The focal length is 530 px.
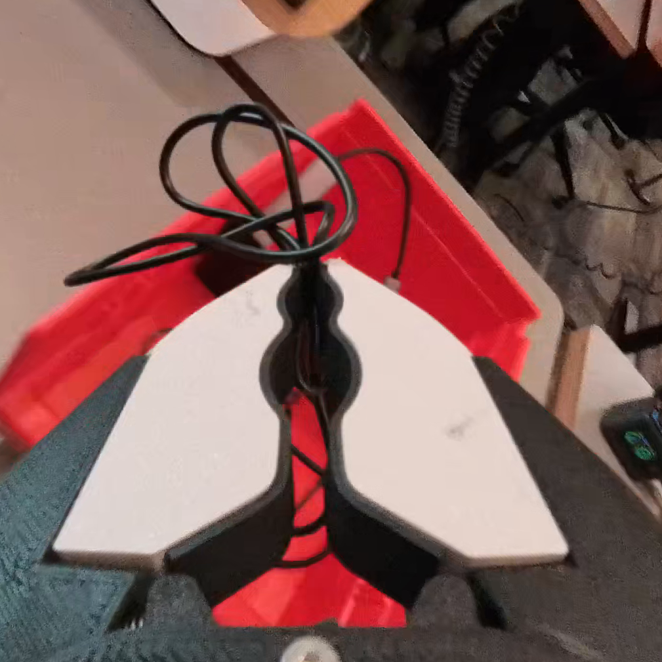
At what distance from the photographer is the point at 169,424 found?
8.1 centimetres

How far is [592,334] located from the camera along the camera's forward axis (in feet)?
2.097

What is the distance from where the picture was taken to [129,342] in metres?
0.311

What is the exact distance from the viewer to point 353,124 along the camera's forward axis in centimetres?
37.3

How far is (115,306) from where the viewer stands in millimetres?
248

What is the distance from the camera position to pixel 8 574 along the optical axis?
62 mm

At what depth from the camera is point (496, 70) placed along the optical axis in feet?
5.672

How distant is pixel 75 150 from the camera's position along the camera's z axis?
1.090ft
